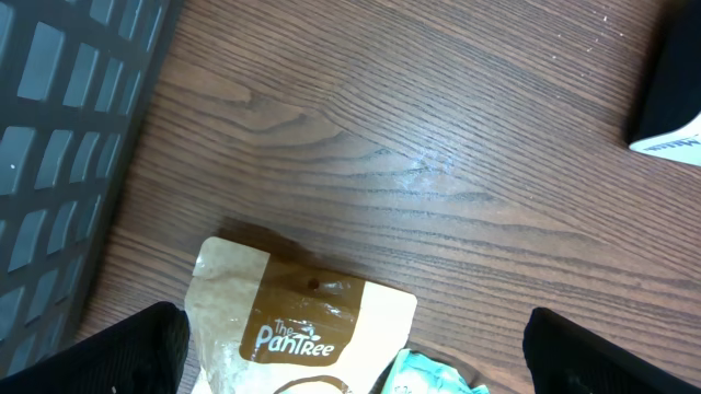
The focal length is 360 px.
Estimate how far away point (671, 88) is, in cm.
23.2
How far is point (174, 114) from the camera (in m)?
0.241
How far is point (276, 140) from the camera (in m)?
0.247
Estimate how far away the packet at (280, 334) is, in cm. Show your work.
True size: about 14.3 cm
Opposite edges: (185, 307), (387, 365)
Size in pixels = sqrt((387 - 185)^2 + (365 - 307)^2) = 210 px
Depth = focal length * true size / size in pixels = 360 * 14.3 / 210 = 24.5 cm
